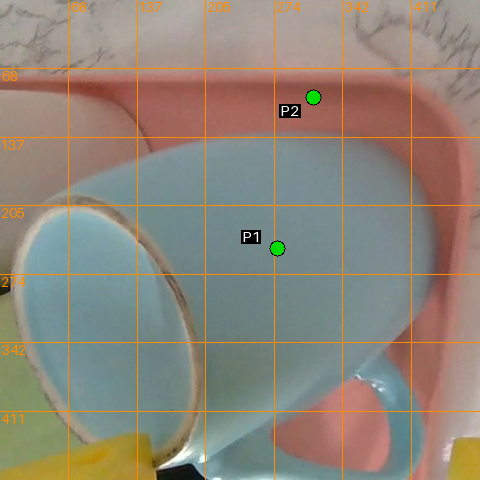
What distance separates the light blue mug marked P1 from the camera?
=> Around 9.7 cm.
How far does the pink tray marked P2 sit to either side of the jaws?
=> 0.3 cm right.
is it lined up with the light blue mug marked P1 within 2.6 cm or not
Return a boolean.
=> False
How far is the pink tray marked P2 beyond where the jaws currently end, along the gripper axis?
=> Around 10.9 cm.
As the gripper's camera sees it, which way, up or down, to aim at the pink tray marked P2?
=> Up.
